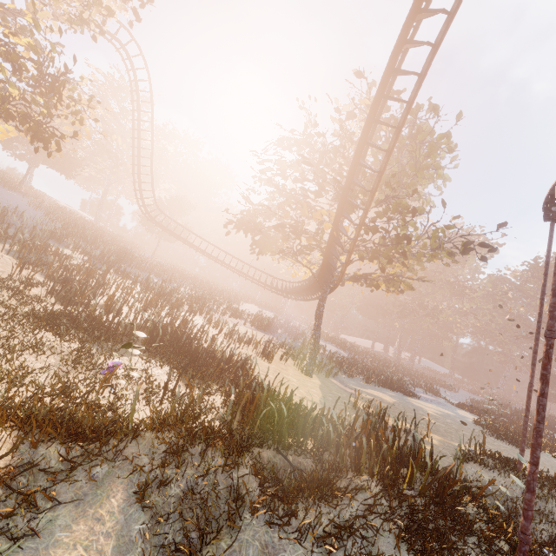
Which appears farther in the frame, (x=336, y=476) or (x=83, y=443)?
(x=336, y=476)

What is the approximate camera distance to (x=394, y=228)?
52.7ft

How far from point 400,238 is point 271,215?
8.60 m

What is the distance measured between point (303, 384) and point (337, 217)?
9.74 m

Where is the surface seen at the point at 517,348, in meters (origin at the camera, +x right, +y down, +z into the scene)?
(57.68, 17.06, 67.00)

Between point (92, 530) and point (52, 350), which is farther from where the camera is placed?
point (52, 350)

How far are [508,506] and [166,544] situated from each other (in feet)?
37.6

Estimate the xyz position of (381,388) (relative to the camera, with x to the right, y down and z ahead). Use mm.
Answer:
(9622, 10266, 25766)

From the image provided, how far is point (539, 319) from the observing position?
1209 centimetres

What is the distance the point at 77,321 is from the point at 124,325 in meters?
2.06

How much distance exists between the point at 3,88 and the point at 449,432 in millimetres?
27243

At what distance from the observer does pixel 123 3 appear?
514 inches

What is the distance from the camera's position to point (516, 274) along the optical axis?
6562cm

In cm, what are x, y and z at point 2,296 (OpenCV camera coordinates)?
(-957, 65, 964)

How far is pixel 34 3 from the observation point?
33.4ft

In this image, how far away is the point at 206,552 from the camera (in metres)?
4.10

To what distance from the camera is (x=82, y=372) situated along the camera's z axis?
8359mm

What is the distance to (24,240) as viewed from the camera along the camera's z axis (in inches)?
686

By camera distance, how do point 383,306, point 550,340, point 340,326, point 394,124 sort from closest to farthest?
point 550,340 → point 394,124 → point 383,306 → point 340,326

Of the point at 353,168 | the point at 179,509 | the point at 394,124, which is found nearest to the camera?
the point at 179,509

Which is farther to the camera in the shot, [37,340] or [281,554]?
[37,340]

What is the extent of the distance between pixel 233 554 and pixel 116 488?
221 centimetres

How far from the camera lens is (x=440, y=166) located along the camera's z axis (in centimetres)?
1677
